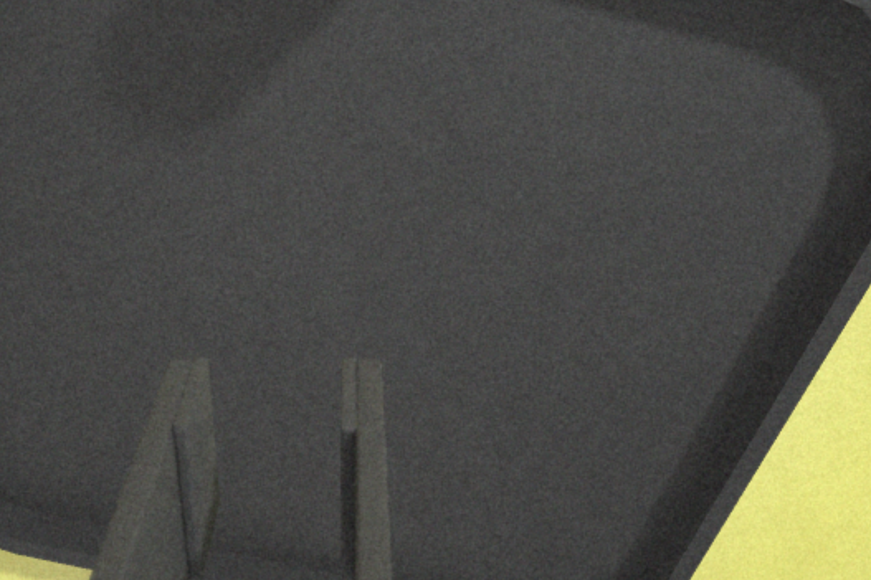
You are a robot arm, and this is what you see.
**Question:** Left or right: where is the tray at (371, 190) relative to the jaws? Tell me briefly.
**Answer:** Should be right.

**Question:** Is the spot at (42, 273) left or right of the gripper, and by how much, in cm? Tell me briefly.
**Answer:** Best guess: 8.0 centimeters left.

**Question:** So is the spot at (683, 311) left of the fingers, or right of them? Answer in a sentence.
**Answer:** For the spot at (683, 311), it's right.

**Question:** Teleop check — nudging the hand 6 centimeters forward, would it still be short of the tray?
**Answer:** yes

